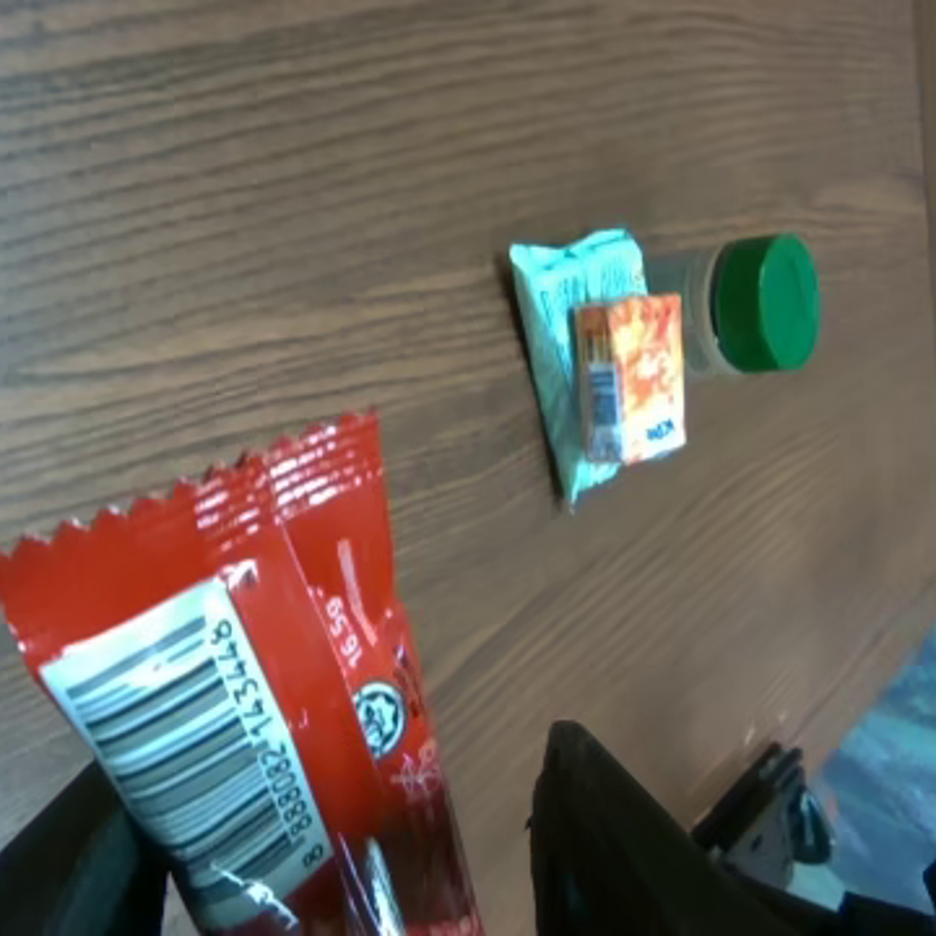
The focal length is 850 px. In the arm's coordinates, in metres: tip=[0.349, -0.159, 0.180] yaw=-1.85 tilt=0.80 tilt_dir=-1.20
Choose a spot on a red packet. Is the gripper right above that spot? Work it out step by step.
Red packet: at (263, 690)
Spot straight below the gripper: (334, 768)
Gap right in the image ≈ -0.016 m
Gap up in the image ≈ 0.014 m
Image right, in the arm's axes = (cos(yaw), sin(yaw)) = (cos(-1.85), sin(-1.85)) = (-0.276, -0.961)
Image up, in the arm's axes = (-sin(yaw), cos(yaw)) = (0.961, -0.276)
Move = gap right × image right + gap up × image up = -0.016 × (-0.276, -0.961) + 0.014 × (0.961, -0.276) = (0.018, 0.012) m
Goal = tip + move = (0.349, -0.159) + (0.018, 0.012) = (0.367, -0.147) m
Distance to move = √(0.018² + 0.012²) = 0.022 m
Lined up (within 0.02 m)? 0.022 ≥ 0.02, so no
